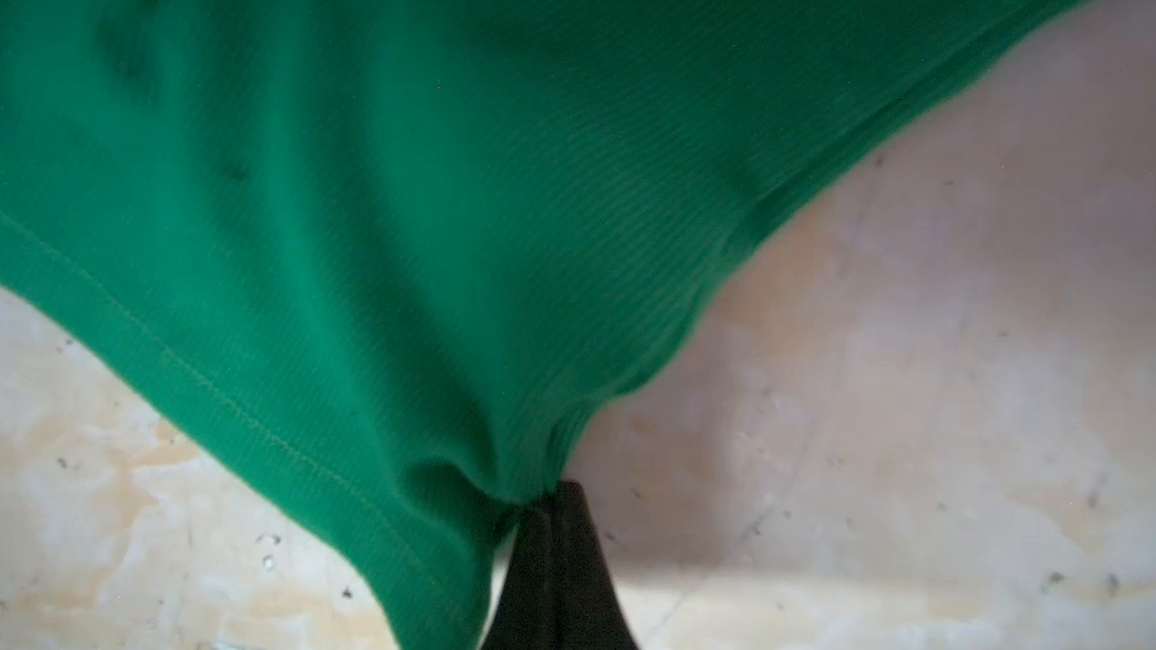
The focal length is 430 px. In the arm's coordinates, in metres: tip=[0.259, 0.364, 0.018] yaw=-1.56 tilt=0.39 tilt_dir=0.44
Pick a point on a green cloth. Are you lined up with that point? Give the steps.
Green cloth: at (378, 161)
Spot straight below the gripper: (555, 502)
Gap right in the picture ≈ -0.033 m
Gap up in the picture ≈ 0.072 m
Picture right, in the arm's axes = (cos(yaw), sin(yaw)) = (cos(-1.56), sin(-1.56)) = (0.011, -1.000)
Picture up, in the arm's axes = (-sin(yaw), cos(yaw)) = (1.000, 0.011)
Move = gap right * picture right + gap up * picture up = -0.033 * (0.011, -1.000) + 0.072 * (1.000, 0.011) = (0.072, 0.034) m
New position = tip + move = (0.259, 0.364) + (0.072, 0.034) = (0.331, 0.398) m
Length of the move = sqrt(0.072^2 + 0.034^2) = 0.080 m
Lined up (within 0.02 m)? 0.080 >= 0.02, so no
